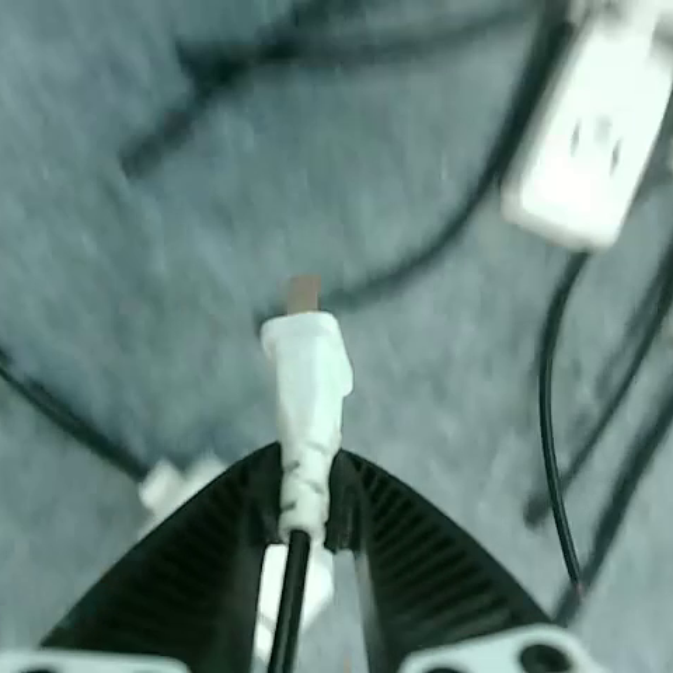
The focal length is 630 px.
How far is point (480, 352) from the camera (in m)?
0.189
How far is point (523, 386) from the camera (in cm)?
19.1
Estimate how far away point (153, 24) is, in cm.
16.8
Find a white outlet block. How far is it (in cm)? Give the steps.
Position in the image: (575, 174)
Edge pixels: (540, 104), (649, 155)
Apparent size = sqrt((649 - 540)**2 + (155 - 104)**2) = 120 px
Real size ~ 3.2 cm
Depth = focal length * real size / apparent size = 630 * 3.2 / 120 = 16.8 cm
